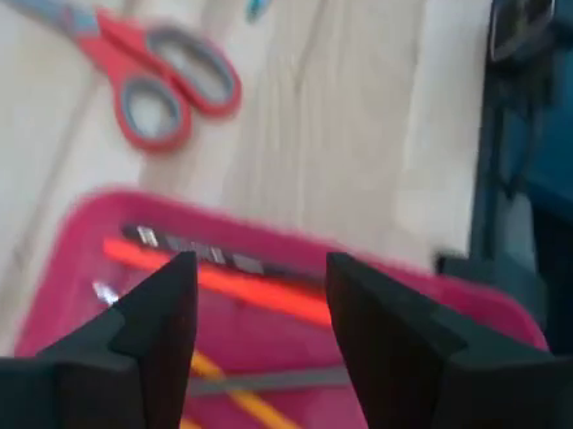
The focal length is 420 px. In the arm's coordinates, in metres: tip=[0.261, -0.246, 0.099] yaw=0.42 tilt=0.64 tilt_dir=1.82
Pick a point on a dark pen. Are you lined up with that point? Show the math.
Dark pen: pixel (209, 254)
Spot straight below the gripper: (226, 293)
Offset right in the picture ≈ -0.006 m
Offset up in the picture ≈ 0.020 m
Picture right, in the arm's axes = (cos(yaw), sin(yaw)) = (cos(0.42), sin(0.42)) = (0.913, 0.408)
Picture up, in the arm's axes = (-sin(yaw), cos(yaw)) = (-0.408, 0.913)
Move = offset right × picture right + offset up × picture up = -0.006 × (0.913, 0.408) + 0.020 × (-0.408, 0.913) = (-0.014, 0.016) m
Goal = tip + move = (0.261, -0.246) + (-0.014, 0.016) = (0.247, -0.230) m
Length of the move = √((-0.014)² + 0.016²) = 0.021 m
Lined up (within 0.02 m)? 0.021 ≥ 0.02, so no
